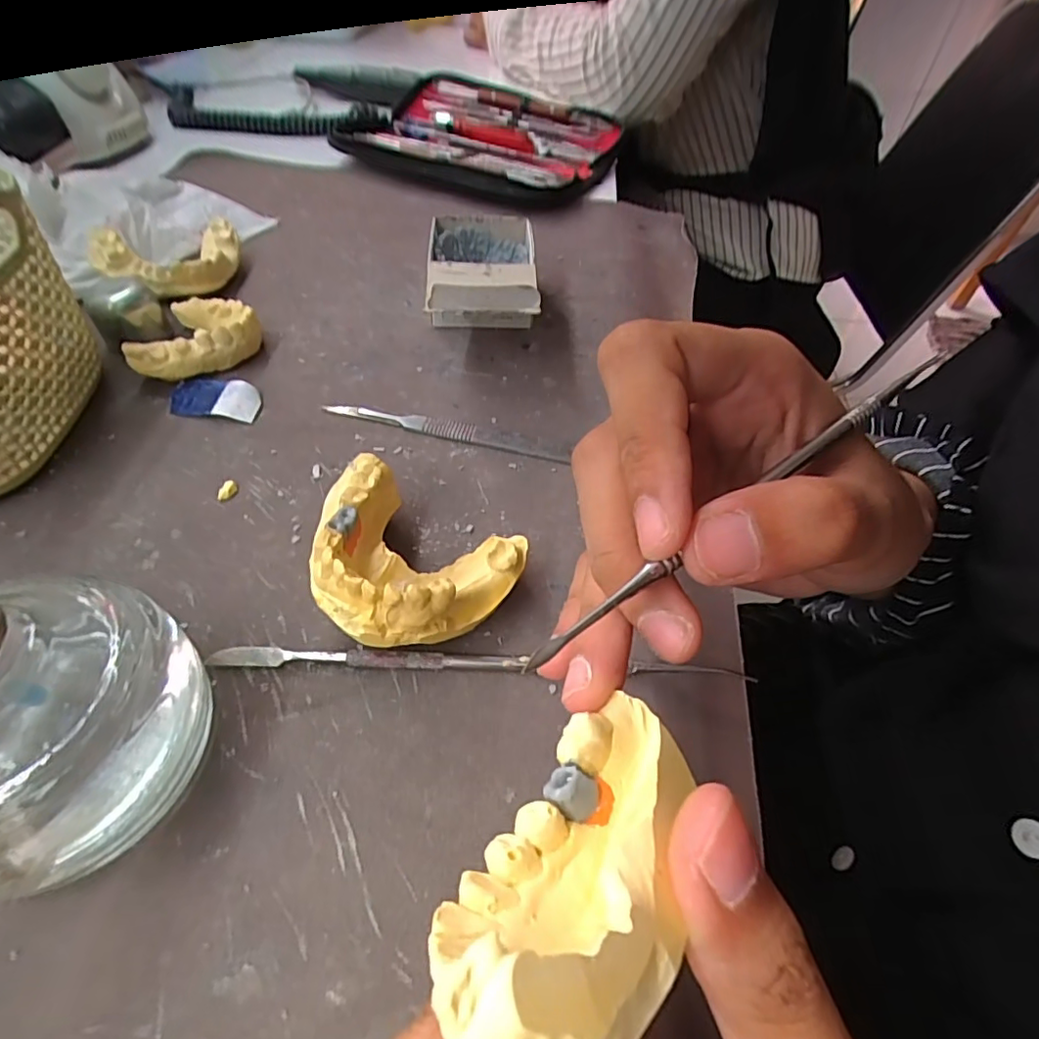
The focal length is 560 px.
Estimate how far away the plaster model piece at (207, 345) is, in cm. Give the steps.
Edges: (121, 351), (260, 322)
Actual size ≈ 6.9 cm
Apparent size = √((260 − 121)² + (351 − 322)²) = 142 px
Distance from the camera = focal length × actual size ÷ apparent size = 560 × 6.9 ÷ 142 = 27.2 cm
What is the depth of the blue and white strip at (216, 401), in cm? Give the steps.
Edges: (171, 393), (263, 403)
Actual size ≈ 4.2 cm
Apparent size = √((263 − 171)² + (403 − 393)²) = 93 px
Distance from the camera = focal length × actual size ÷ apparent size = 560 × 4.2 ÷ 93 = 25.3 cm
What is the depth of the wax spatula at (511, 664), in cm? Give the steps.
Edges: (204, 660), (739, 671)
Actual size ≈ 17.5 cm
Apparent size = √((739 − 204)² + (671 − 660)²) = 535 px
Distance from the camera = focal length × actual size ÷ apparent size = 560 × 17.5 ÷ 535 = 18.3 cm
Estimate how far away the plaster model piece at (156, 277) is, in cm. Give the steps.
Edges: (90, 262), (241, 251)
Actual size ≈ 8.3 cm
Apparent size = √((241 − 90)² + (262 − 251)²) = 151 px
Distance from the camera = focal length × actual size ÷ apparent size = 560 × 8.3 ÷ 151 = 30.8 cm
